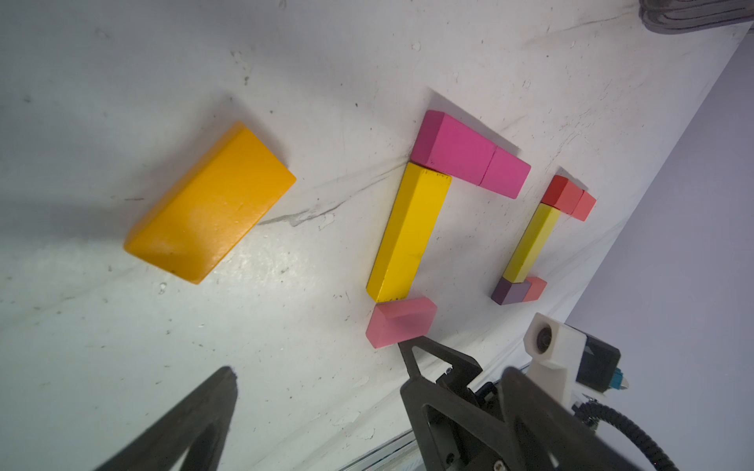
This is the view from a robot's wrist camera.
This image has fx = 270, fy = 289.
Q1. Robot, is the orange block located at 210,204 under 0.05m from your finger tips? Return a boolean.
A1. False

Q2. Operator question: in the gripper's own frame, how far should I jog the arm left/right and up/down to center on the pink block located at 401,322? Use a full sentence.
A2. To line the gripper up with the pink block located at 401,322 in its own frame, it should move 2cm right and 6cm down.

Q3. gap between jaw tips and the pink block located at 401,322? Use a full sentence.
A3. The distance separating the pink block located at 401,322 from the fingertips is 11cm.

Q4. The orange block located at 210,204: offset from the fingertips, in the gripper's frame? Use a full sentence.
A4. The TCP reaches the orange block located at 210,204 after a tool-frame translation of 6cm left, 5cm up and 3cm forward.

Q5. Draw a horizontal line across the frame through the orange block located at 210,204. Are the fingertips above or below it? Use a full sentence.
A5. In the frame, the fingertips are below the orange block located at 210,204.

